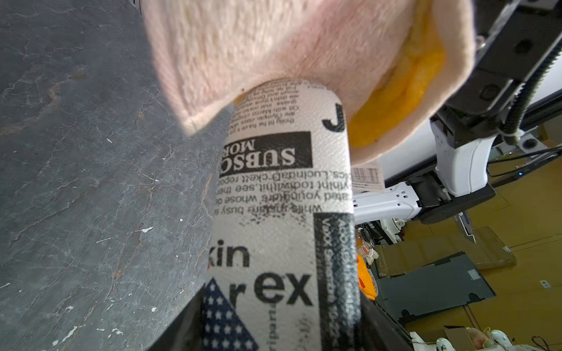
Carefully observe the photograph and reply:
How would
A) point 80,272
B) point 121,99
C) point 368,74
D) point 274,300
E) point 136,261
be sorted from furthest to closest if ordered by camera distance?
point 121,99 → point 136,261 → point 80,272 → point 368,74 → point 274,300

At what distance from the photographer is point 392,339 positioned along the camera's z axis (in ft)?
0.198

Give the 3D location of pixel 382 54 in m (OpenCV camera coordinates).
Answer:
(0.043, -0.048, 0.085)

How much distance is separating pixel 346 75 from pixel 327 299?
0.087 m

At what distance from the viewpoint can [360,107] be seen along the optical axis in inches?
4.22

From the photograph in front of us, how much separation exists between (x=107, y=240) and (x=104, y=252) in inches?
0.59

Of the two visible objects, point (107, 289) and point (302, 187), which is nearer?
point (302, 187)

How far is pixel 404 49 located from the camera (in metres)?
0.083

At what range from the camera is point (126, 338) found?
234 millimetres

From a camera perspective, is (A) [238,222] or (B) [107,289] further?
(B) [107,289]

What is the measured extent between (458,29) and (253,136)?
0.264 ft

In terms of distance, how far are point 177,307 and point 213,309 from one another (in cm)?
27.9

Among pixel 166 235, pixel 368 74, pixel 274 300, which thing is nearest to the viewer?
pixel 274 300

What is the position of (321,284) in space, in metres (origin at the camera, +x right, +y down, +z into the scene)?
(0.014, 0.035, 0.070)

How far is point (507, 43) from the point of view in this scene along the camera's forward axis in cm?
10.4

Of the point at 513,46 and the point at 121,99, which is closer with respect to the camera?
the point at 513,46

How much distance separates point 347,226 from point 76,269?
31.6 cm

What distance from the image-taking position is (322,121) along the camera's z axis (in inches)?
3.51

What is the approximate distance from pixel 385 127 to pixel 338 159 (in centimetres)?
4.0

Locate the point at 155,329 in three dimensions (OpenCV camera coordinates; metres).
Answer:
(-0.162, 0.186, 0.257)

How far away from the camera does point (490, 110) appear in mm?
121

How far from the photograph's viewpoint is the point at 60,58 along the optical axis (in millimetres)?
328

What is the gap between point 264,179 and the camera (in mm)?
83
